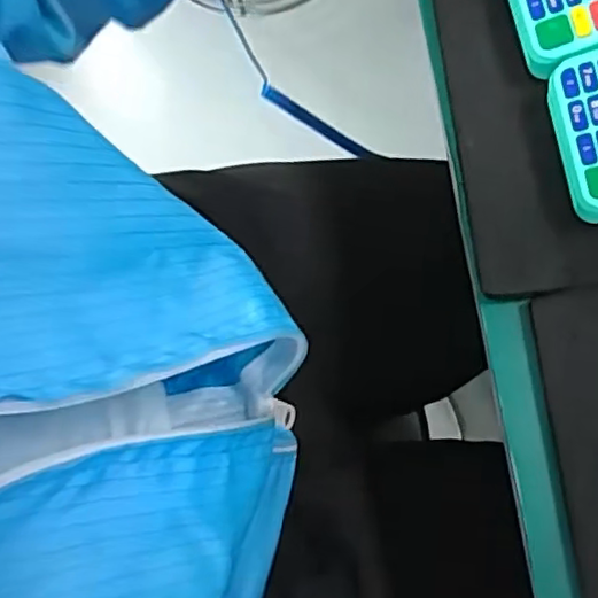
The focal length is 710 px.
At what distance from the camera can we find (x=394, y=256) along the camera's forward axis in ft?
1.784

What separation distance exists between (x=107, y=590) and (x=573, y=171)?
8.91 inches

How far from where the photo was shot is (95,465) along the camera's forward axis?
8.20 inches

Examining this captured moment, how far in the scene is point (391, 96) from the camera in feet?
4.157

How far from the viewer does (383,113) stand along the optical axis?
1.269 meters

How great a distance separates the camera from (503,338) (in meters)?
0.314

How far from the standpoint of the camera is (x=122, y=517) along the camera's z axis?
216 millimetres

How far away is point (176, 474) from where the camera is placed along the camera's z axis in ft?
0.747

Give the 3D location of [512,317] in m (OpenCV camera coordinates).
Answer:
(0.099, 0.008, 0.312)

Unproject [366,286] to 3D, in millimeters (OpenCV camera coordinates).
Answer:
(57, -11, 550)

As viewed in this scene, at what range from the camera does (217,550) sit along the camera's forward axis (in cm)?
23.6

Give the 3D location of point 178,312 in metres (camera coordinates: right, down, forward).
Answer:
(-0.035, 0.004, 0.244)

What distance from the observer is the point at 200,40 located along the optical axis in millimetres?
1342
